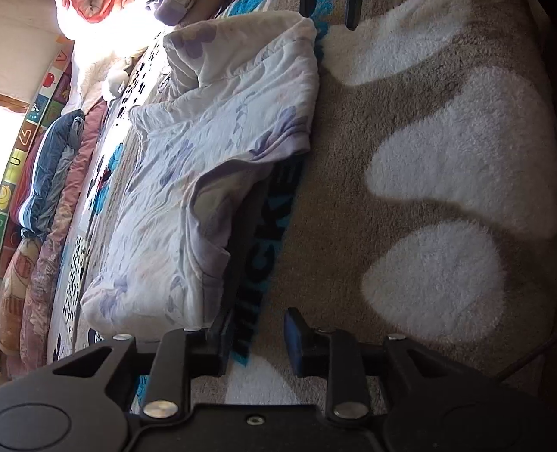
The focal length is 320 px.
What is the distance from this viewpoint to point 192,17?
1.575 ft

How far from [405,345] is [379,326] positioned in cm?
6.3

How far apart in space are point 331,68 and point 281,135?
0.072 meters

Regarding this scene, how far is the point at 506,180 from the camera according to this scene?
11.8 centimetres

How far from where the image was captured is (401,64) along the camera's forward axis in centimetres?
17.5

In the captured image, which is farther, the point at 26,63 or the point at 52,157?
the point at 26,63

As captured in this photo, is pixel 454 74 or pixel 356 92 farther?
pixel 356 92

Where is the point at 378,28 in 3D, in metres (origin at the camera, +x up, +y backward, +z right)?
(0.145, -0.197, 0.075)

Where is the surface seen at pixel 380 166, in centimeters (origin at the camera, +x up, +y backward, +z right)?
(3.3, -17.1, 5.6)

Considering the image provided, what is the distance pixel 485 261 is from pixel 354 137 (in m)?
0.108

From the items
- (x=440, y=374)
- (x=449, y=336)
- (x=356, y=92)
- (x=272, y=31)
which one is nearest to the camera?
(x=440, y=374)

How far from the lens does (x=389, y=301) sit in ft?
0.481

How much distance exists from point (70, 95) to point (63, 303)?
1.132 m

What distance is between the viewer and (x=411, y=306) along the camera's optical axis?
0.455 feet

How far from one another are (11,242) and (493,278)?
187.3 cm

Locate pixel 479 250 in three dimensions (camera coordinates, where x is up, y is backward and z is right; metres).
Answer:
(-0.010, -0.122, 0.089)

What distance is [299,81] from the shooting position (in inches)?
8.55

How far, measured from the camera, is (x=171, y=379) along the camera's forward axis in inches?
2.62

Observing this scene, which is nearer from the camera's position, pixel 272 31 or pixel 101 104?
pixel 272 31

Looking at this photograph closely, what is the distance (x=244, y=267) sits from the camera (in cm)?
22.6

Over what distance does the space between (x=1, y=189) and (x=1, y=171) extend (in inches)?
4.85

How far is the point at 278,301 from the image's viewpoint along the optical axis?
19.5 centimetres

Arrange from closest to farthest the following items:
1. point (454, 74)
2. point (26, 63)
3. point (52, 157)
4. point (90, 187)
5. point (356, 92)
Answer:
1. point (454, 74)
2. point (356, 92)
3. point (90, 187)
4. point (52, 157)
5. point (26, 63)
